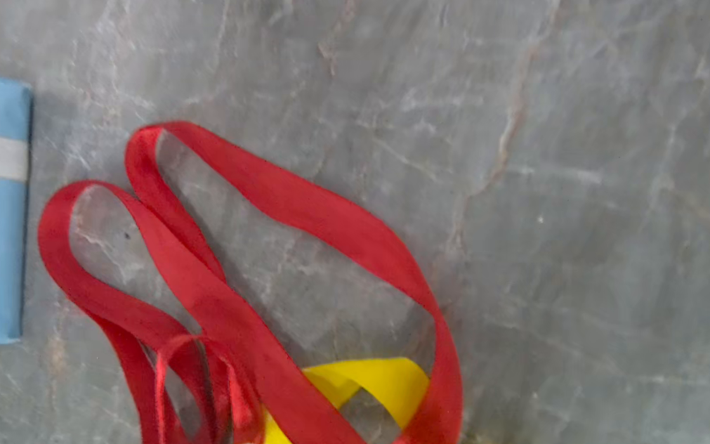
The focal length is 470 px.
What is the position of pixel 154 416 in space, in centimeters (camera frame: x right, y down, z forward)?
(-8.1, 7.4, 17.6)

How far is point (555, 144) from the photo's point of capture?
158 mm

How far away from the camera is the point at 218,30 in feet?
0.651

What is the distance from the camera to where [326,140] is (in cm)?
17.9

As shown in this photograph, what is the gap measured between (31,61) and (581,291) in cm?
28.3

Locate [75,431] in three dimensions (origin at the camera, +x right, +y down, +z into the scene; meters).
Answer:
(-0.140, 0.099, 0.209)

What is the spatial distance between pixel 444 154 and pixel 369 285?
4.7cm

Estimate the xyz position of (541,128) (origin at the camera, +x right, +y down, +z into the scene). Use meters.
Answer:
(0.052, -0.026, 0.160)

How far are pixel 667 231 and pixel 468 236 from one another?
0.047m

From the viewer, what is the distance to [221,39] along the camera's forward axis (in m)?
0.197

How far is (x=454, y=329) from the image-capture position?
16.1cm

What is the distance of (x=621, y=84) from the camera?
15.5 cm

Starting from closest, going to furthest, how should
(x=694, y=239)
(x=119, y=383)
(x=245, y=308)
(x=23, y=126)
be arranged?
(x=694, y=239)
(x=245, y=308)
(x=119, y=383)
(x=23, y=126)

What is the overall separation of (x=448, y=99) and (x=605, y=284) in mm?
67

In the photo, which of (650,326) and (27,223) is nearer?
(650,326)

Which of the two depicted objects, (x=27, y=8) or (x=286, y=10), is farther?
(x=27, y=8)

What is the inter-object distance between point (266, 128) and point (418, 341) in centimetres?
9.3

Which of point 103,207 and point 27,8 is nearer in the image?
point 103,207

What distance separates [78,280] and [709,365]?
22.8 centimetres

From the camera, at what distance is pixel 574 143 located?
157 millimetres

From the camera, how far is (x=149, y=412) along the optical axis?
0.584ft

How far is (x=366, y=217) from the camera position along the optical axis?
0.164m

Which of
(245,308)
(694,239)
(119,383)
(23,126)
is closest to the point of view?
(694,239)
